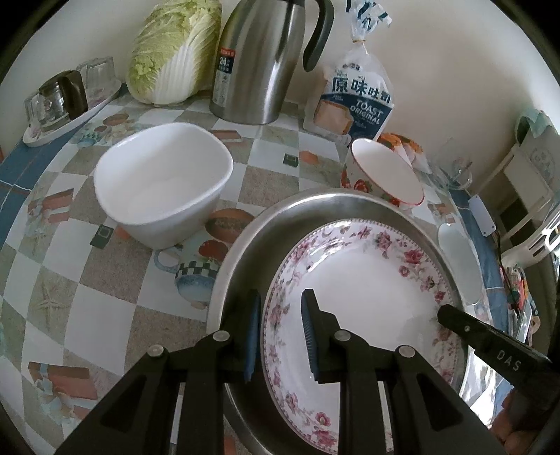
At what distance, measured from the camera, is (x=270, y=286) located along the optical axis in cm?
12.1

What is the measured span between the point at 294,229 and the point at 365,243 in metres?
0.07

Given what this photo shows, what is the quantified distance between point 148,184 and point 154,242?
90mm

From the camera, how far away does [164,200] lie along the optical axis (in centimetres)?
19.3

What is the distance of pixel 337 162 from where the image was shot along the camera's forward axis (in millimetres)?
306

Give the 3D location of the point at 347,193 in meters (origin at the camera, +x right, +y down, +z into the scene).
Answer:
(0.059, -0.041, 0.176)

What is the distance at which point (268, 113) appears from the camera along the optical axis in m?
0.30

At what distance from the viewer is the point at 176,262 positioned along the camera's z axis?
6.60 inches

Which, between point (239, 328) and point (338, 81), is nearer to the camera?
point (239, 328)

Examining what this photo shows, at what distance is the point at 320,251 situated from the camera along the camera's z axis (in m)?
0.15

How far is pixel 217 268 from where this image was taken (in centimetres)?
17.6

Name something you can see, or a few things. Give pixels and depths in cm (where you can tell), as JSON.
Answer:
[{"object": "napa cabbage", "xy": [171, 52]}, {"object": "steel jug", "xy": [259, 59], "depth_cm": 22.0}, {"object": "toast bag", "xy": [357, 98], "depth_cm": 26.0}, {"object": "floral plate", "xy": [367, 301], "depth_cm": 15.9}, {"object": "white squarish bowl", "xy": [161, 182], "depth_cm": 20.3}]

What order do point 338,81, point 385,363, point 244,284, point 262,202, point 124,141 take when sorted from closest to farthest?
point 385,363 < point 244,284 < point 124,141 < point 262,202 < point 338,81

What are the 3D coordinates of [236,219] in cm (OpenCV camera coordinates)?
(-4.2, -2.0, 20.5)

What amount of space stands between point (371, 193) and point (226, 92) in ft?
0.83

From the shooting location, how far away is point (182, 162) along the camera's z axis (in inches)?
7.46

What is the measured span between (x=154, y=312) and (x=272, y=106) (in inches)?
12.84
